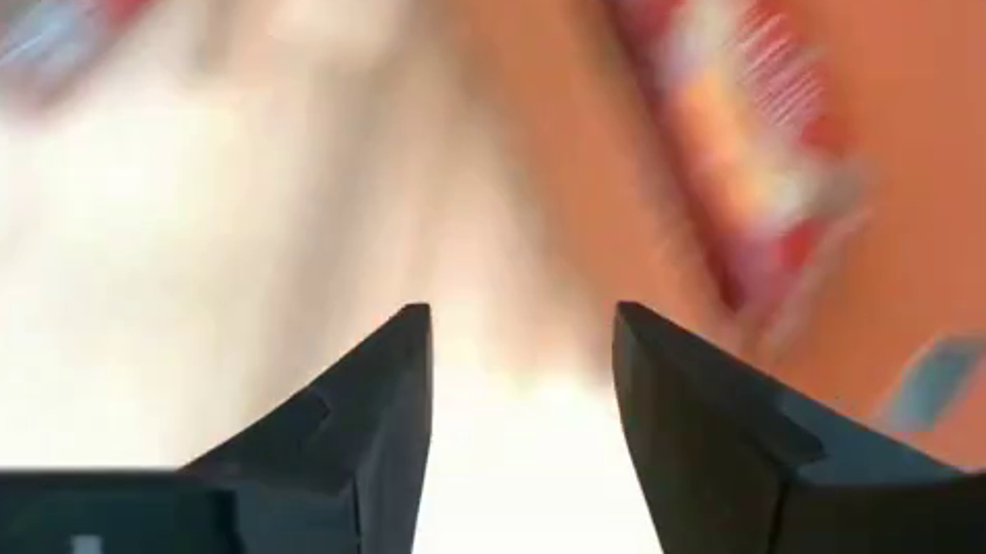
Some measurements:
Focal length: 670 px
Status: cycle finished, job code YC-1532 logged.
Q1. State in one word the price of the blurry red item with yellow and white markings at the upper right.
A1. Unknown

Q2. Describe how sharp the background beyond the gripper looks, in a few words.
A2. Very blurry, with motion blur

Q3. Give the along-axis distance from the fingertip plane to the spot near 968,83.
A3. 18.4cm

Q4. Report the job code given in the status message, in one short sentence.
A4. The job code is YC-1532.

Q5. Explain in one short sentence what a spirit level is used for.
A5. A spirit level is used to check whether a surface is horizontal or vertical.

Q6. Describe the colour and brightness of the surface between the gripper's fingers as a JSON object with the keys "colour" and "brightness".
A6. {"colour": "white", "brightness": "very bright"}

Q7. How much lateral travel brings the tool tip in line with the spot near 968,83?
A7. 19.9cm to the right

